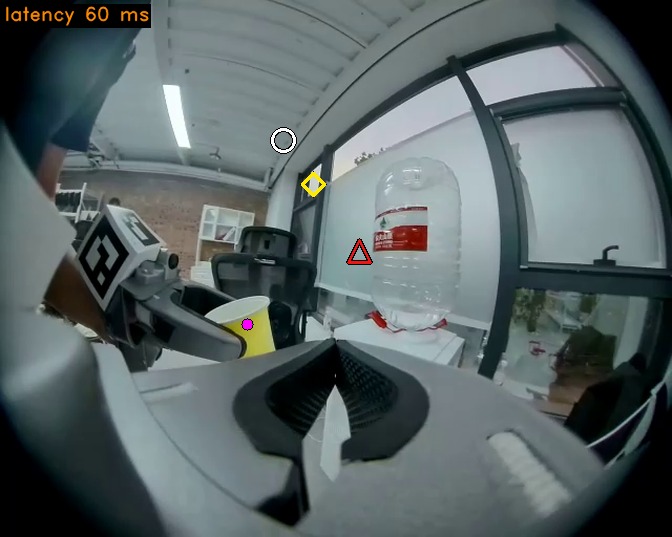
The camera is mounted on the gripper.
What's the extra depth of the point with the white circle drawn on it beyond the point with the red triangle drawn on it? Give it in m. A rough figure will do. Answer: 0.72 m.
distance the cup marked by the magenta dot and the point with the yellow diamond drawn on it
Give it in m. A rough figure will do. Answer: 2.58 m.
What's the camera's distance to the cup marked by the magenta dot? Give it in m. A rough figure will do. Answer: 0.13 m.
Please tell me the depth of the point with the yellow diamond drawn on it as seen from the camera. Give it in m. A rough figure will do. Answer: 2.32 m.
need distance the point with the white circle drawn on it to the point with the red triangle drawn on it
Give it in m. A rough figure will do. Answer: 2.23 m.
